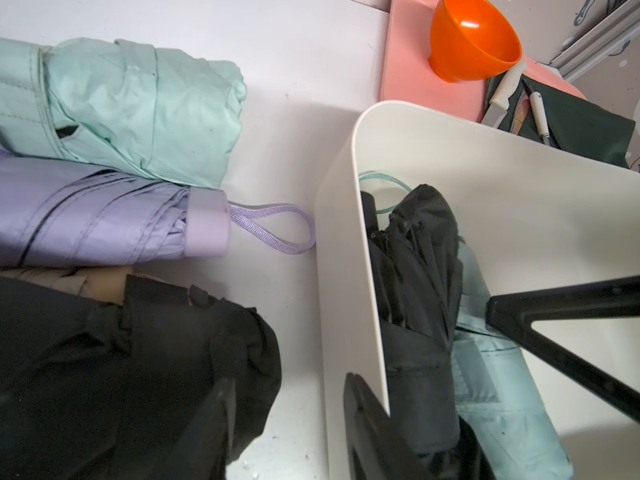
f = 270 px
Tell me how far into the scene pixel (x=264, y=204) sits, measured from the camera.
8 in
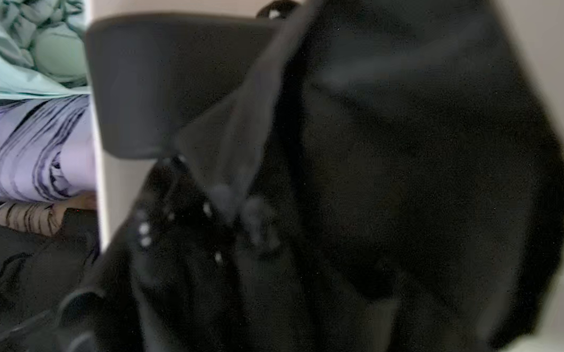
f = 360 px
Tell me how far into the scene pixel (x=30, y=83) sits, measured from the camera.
6 in
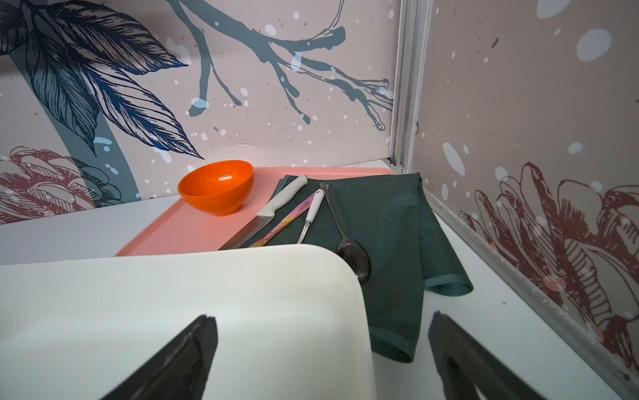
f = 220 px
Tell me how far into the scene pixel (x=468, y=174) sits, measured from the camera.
14 in
